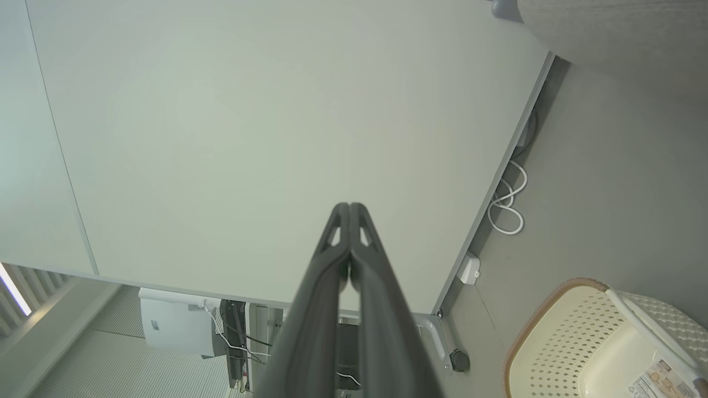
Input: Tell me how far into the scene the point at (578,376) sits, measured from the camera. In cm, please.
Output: 46.7
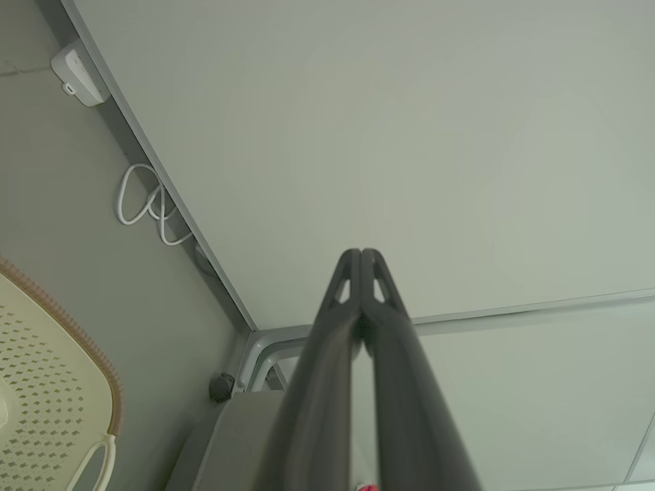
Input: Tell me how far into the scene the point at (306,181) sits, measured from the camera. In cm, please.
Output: 66.2
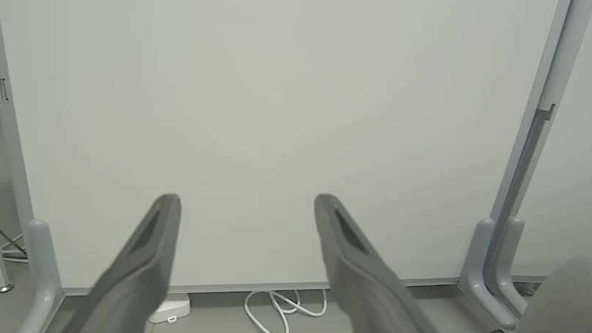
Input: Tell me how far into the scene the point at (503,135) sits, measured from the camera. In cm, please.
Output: 76.1
